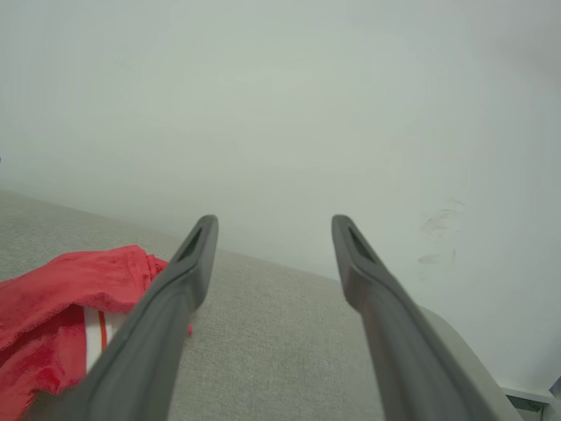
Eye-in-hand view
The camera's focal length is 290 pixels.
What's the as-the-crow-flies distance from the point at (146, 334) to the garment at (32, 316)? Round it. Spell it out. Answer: Eighteen centimetres
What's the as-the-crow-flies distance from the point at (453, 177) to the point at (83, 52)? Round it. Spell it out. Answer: Eighty-one centimetres
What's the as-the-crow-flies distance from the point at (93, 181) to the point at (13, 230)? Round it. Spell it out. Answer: Thirty centimetres
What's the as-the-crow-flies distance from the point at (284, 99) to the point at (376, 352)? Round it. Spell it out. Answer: Fifty-six centimetres
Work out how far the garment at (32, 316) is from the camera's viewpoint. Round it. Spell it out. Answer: Eighteen centimetres
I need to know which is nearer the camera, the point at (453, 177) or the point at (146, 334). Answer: The point at (146, 334)
